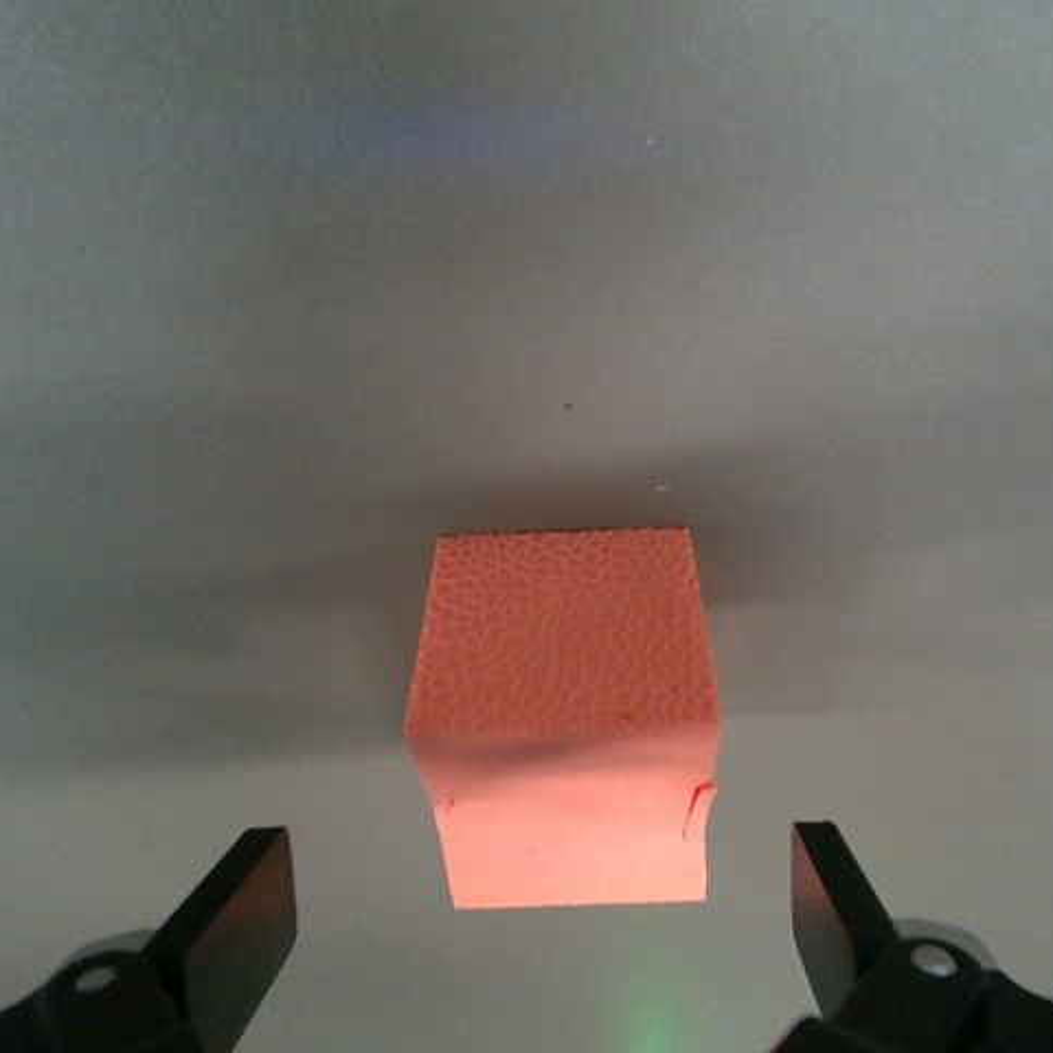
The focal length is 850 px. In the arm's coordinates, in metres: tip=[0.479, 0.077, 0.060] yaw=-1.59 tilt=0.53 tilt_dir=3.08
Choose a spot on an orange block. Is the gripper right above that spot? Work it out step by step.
Orange block: at (567, 711)
Where the gripper would land: (547, 789)
Offset right in the image ~ 0.005 m
Offset up in the image ~ 0.018 m
Image right, in the arm's axes = (cos(yaw), sin(yaw)) = (cos(-1.59), sin(-1.59)) = (-0.019, -1.000)
Image up, in the arm's axes = (-sin(yaw), cos(yaw)) = (1.000, -0.019)
Move = offset right * image right + offset up * image up = 0.005 * (-0.019, -1.000) + 0.018 * (1.000, -0.019) = (0.018, -0.005) m
Goal = tip + move = (0.479, 0.077) + (0.018, -0.005) = (0.497, 0.072) m
Distance to move = sqrt(0.018**2 + (-0.005)**2) = 0.019 m
Lined up (within 0.02 m)? 0.019 < 0.02, so yes
